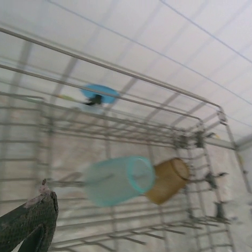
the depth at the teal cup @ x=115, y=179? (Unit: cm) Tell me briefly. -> Looking through the camera, the teal cup @ x=115, y=179 is about 30.1 centimeters away.
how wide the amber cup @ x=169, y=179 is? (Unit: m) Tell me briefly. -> Measured across, the amber cup @ x=169, y=179 comes to 0.065 meters.
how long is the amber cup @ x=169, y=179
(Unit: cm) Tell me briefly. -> The true length of the amber cup @ x=169, y=179, not its pixel size, is 9.8 centimeters.
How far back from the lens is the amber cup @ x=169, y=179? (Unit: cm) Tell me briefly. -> The amber cup @ x=169, y=179 appears at a camera distance of 37.7 centimeters.
